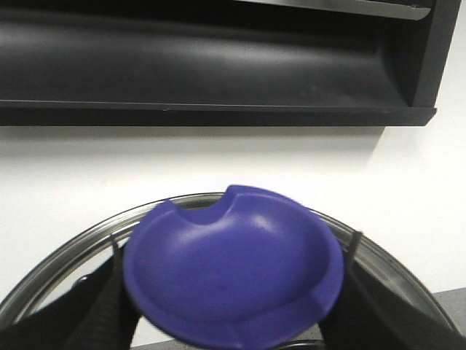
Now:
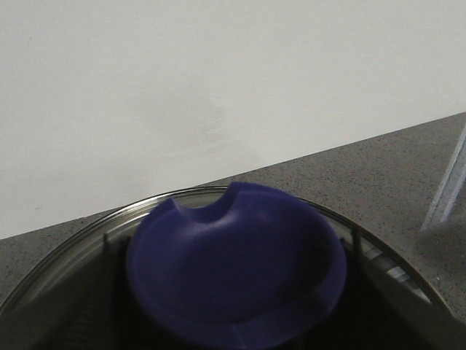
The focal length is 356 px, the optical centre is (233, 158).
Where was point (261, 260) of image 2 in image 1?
moved
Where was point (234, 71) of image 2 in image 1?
hidden
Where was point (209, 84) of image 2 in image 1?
hidden
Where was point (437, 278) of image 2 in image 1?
out of view
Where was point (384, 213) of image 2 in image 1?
out of view
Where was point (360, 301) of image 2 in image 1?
on the gripper
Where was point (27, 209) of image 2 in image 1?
hidden
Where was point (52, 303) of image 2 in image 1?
on the gripper
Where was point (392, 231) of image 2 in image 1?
out of view
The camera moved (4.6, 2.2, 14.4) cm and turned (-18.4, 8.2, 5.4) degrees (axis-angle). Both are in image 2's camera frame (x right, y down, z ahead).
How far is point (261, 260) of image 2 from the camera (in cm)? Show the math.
Same point in image 1: it moved, so can't triangulate
Depth by eye ≈ 9.6 cm
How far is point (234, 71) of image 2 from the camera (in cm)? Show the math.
Same point in image 1: hidden, so can't triangulate
Depth by eye ≈ 39.2 cm
